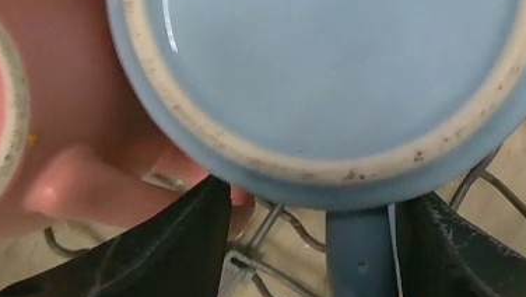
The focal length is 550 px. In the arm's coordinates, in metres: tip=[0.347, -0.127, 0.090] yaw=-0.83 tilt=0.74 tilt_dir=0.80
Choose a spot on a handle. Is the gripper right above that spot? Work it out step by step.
Handle: pixel (361, 268)
Where the gripper would land: (312, 186)
Gap right in the picture ≈ 0.013 m
Gap up in the picture ≈ -0.011 m
Picture right, in the arm's axes = (cos(yaw), sin(yaw)) = (cos(-0.83), sin(-0.83)) = (0.675, -0.738)
Picture up, in the arm's axes = (-sin(yaw), cos(yaw)) = (0.738, 0.675)
Move = gap right · picture right + gap up · picture up = 0.013 · (0.675, -0.738) + (-0.011) · (0.738, 0.675) = (0.001, -0.017) m
Goal = tip + move = (0.347, -0.127) + (0.001, -0.017) = (0.348, -0.144) m
Length of the move = √(0.001² + (-0.017)²) = 0.017 m
Lined up (within 0.02 m)? 0.017 < 0.02, so yes
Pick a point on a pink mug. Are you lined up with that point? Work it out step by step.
Pink mug: pixel (20, 130)
Where the gripper would land: (312, 186)
Gap right in the picture ≈ -0.053 m
Gap up in the picture ≈ 0.022 m
Picture right, in the arm's axes = (cos(yaw), sin(yaw)) = (cos(-0.83), sin(-0.83)) = (0.675, -0.738)
Picture up, in the arm's axes = (-sin(yaw), cos(yaw)) = (0.738, 0.675)
Move = gap right · picture right + gap up · picture up = -0.053 · (0.675, -0.738) + 0.022 · (0.738, 0.675) = (-0.020, 0.054) m
Goal = tip + move = (0.347, -0.127) + (-0.020, 0.054) = (0.327, -0.073) m
Length of the move = √((-0.020)² + 0.054²) = 0.058 m
Lined up (within 0.02 m)? 0.058 ≥ 0.02, so no
